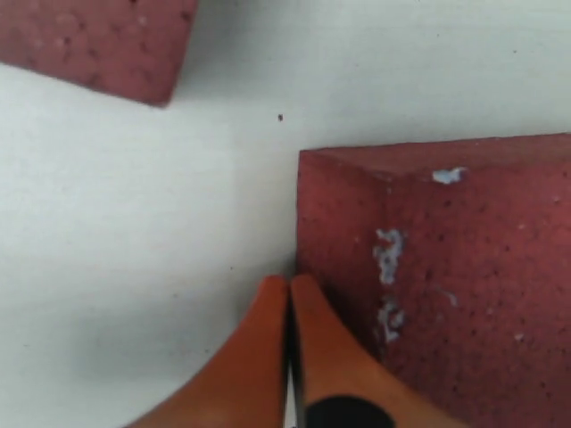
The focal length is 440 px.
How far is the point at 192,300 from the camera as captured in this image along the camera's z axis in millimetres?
133

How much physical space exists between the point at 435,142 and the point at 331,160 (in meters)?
0.05

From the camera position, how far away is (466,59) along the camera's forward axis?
5.86 inches

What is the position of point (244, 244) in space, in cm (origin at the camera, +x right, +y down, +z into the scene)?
(-1.2, 1.6, 13.5)

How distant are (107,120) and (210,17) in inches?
1.52

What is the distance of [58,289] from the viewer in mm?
119

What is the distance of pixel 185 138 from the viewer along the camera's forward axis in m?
0.12

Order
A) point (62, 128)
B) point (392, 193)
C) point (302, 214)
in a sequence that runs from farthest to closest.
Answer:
point (302, 214) > point (62, 128) > point (392, 193)

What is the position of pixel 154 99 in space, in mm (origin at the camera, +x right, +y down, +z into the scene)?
(-21, -15, 71)

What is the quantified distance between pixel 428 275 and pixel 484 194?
0.82 inches

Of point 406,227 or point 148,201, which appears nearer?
point 406,227

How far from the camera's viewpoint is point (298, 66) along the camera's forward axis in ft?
0.42

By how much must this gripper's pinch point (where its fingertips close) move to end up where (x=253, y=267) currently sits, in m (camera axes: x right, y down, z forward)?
(-0.011, -0.009, 0.018)

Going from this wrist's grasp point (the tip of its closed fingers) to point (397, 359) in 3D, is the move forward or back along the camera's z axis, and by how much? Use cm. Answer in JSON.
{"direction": "back", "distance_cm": 2.5}

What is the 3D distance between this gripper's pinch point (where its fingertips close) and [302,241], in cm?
2.2

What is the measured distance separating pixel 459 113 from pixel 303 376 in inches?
4.47

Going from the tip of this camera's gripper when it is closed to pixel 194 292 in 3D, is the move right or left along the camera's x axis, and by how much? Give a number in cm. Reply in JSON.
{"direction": "left", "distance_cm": 2.9}

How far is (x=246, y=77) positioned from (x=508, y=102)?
0.10 meters

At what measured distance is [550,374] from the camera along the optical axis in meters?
0.11

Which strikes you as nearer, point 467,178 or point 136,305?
point 467,178

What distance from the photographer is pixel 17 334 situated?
118mm

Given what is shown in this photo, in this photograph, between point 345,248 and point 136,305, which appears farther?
point 136,305

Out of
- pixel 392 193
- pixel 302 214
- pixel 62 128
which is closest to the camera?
pixel 392 193

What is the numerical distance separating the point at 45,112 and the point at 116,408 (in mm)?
87

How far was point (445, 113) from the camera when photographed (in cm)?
15.0

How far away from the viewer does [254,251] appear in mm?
137

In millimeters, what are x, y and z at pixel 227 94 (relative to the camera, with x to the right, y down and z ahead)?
(-16, -28, 124)
